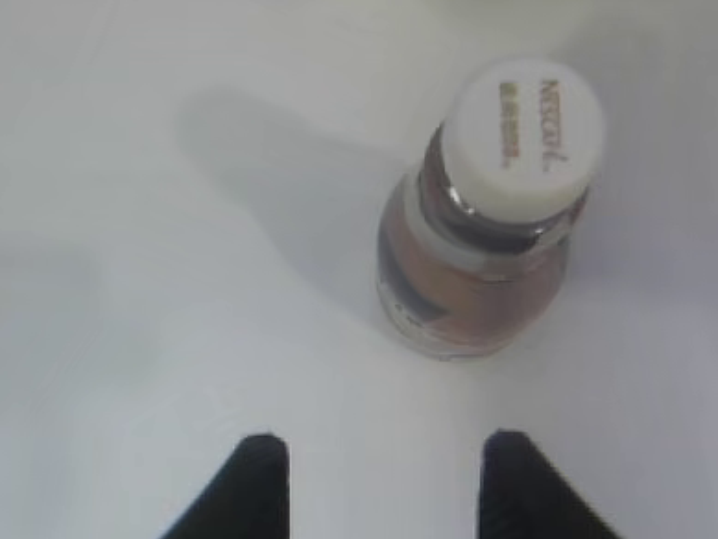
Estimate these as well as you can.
measured depth of the spot at (382, 388) (m) ... 0.332
additional distance the spot at (530, 152) beyond the spot at (253, 525) (m) ... 0.084
the spot at (619, 34) depth (from camera) (m) ... 0.362
the spot at (246, 355) camera depth (m) ... 0.336
the spot at (694, 215) observed depth (m) ... 0.344
